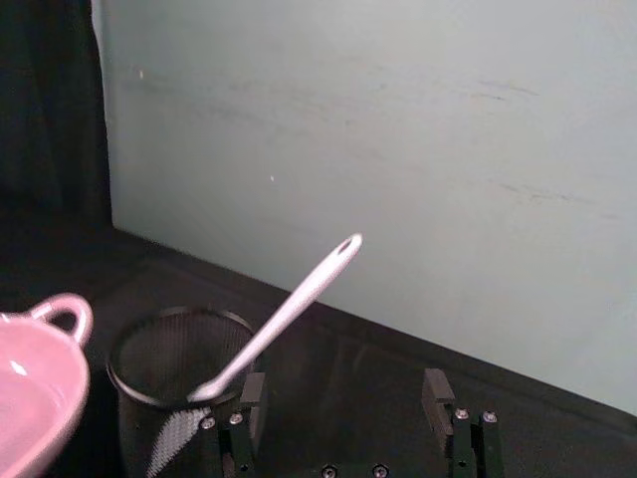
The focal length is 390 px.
Prompt: At what distance from the camera does the cup at (170, 377) appear in metres? Reply in plain English.
Response: From the lens, the cup at (170, 377) is about 0.279 m away.

Prompt: The spoon at (295, 303) is how far from the camera in metres? Reply in plain English.
Response: Seen from the camera, the spoon at (295, 303) lies at a depth of 0.237 m.

Prompt: Is it the spot at (288, 179) or the spot at (391, 97) that's farther from the camera? Reply in plain English.
Response: Comparing the spot at (288, 179) with the spot at (391, 97), the object at greater depth is the spot at (288, 179).

Prompt: Measure the straight-line distance from the spoon at (295, 303) to the cup at (170, 377). (in metres) Reply in plain English.
Response: The distance separating the spoon at (295, 303) and the cup at (170, 377) is roughly 0.117 m.

Prompt: Of the two, the spot at (131, 364) and the spot at (95, 108), which is closest to the camera? Reply in plain English.
Response: Checking the spot at (131, 364) against the spot at (95, 108), the one with less depth is the spot at (131, 364).

Prompt: Which is nearer in depth, the spot at (326, 330) or the spot at (406, 265)? Reply in plain English.
Response: The nearer to the camera, of the spot at (326, 330) and the spot at (406, 265), is the spot at (326, 330).

Prompt: How far into the scene is the spot at (20, 164), counting from the camera in metres? Reply in plain English.
Response: The range from the camera to the spot at (20, 164) is 0.808 m.

Prompt: Now find how far the spot at (95, 108) is from the spot at (20, 164). (in metres) Reply in plain English.
Response: A straight line from the spot at (20, 164) to the spot at (95, 108) would be 0.194 m long.

